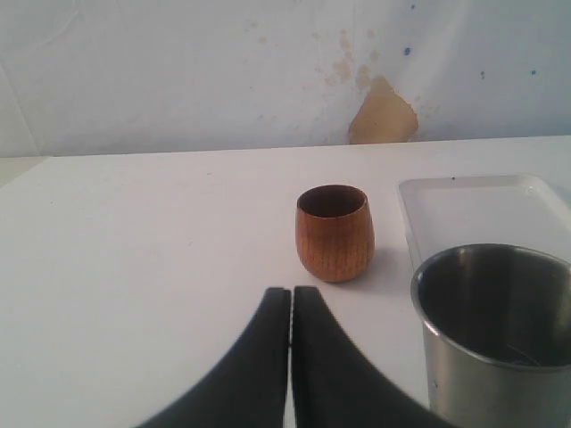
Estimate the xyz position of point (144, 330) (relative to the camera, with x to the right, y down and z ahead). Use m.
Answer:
(-0.123, 0.120, 0.389)

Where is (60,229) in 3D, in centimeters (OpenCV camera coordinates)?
(-28.8, 4.5, 57.0)

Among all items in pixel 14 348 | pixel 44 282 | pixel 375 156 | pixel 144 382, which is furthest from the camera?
pixel 375 156

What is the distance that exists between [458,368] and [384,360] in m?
0.131

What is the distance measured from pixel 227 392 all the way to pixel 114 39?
2.538ft

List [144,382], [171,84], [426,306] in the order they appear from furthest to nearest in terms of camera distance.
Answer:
[171,84], [144,382], [426,306]

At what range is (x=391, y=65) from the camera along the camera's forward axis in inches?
26.99

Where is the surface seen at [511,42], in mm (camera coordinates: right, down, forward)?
(330, -220, 644)

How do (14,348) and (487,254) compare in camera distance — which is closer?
(487,254)

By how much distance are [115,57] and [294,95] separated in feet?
1.020

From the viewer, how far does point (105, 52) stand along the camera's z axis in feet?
2.449

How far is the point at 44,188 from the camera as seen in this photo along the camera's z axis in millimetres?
698

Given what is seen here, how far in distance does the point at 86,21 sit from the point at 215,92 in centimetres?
23.5

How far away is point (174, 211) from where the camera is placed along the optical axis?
1.901 feet

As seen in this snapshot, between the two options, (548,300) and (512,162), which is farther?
(512,162)

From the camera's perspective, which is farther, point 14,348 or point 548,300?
point 14,348

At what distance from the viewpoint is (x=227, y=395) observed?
0.221ft

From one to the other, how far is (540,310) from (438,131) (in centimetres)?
50.5

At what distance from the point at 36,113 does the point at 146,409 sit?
69.8 cm

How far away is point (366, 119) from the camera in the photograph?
2.402ft

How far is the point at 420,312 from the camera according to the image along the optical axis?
0.732 feet

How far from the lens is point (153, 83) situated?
76.1 cm

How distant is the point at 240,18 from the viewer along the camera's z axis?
0.687m
